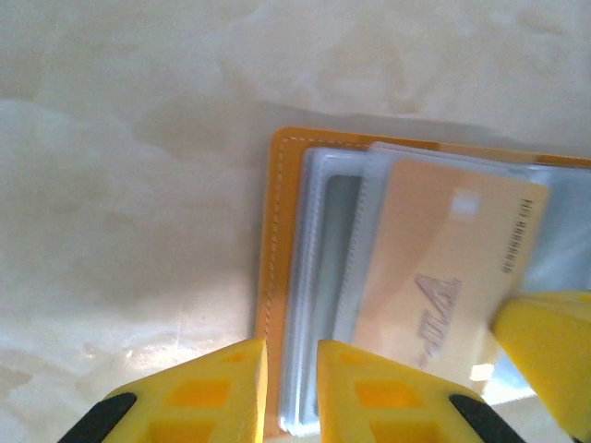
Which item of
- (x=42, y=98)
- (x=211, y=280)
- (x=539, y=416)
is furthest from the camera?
(x=539, y=416)

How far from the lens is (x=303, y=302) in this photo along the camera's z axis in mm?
114

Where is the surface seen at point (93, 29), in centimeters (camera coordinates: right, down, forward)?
(-4.9, -4.9, 9.0)

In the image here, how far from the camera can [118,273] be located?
105 millimetres

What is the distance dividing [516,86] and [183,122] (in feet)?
0.381

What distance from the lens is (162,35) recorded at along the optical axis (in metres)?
0.095

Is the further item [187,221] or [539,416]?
[539,416]

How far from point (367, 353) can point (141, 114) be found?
0.274 feet

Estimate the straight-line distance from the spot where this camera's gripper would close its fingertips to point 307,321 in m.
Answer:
0.023

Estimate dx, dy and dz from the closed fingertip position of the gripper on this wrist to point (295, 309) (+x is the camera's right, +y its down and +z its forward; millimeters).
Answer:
(1, -7, 21)

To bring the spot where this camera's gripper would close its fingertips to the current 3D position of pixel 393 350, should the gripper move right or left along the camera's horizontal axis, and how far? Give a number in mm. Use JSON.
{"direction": "right", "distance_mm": 34}

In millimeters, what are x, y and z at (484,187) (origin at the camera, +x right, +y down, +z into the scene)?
(62, -12, 115)

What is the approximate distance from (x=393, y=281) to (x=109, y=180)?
90 millimetres

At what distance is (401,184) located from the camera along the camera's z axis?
0.358 ft

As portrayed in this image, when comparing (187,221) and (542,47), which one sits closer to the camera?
(187,221)

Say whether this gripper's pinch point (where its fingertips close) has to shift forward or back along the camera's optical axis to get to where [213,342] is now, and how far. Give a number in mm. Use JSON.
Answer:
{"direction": "forward", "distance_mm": 24}

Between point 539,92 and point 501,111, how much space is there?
0.018m

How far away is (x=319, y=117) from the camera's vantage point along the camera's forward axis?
0.111 metres

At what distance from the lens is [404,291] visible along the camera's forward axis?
0.387 ft

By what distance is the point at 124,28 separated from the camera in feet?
0.302

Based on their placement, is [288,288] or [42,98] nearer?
[42,98]

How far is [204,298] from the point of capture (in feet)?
0.373

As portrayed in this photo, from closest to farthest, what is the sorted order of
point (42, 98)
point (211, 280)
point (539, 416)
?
point (42, 98) < point (211, 280) < point (539, 416)

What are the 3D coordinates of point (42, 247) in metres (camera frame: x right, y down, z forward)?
(-0.067, 0.006, 0.098)

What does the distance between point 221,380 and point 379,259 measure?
0.209ft

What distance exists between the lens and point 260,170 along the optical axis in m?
0.110
